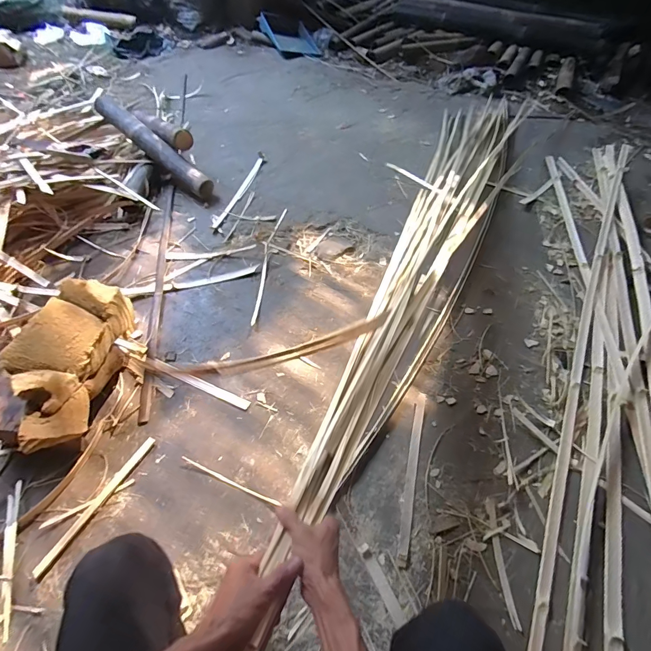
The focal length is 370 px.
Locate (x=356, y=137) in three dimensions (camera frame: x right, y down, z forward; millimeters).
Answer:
(128, -777, 1546)

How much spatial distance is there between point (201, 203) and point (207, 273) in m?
0.36

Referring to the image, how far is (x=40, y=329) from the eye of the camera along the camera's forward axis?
786 mm

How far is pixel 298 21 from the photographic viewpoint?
7.113 ft

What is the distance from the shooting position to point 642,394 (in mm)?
814

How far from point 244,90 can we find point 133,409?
5.632 ft

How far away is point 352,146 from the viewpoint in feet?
4.95

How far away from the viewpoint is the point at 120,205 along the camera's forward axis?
1276mm

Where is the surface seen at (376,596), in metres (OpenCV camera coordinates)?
(0.088, 0.463, 0.640)

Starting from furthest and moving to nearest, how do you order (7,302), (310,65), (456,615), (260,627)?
(310,65) > (7,302) > (456,615) > (260,627)

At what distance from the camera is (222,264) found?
113.9cm

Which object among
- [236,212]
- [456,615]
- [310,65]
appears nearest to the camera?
[456,615]

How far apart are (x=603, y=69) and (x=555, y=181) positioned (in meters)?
1.17

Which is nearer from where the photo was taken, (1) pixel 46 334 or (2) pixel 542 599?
(2) pixel 542 599

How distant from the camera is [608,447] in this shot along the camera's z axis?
0.76m

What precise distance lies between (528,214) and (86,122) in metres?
1.68

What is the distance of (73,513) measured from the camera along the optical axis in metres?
0.73

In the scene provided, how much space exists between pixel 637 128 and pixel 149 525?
224.2 cm

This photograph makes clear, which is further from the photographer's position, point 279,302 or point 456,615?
point 279,302

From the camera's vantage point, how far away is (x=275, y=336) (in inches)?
38.46

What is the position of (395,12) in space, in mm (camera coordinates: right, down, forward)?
(423, -1881, 2251)

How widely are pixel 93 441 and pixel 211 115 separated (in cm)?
150.1

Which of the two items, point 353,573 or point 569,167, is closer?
point 353,573
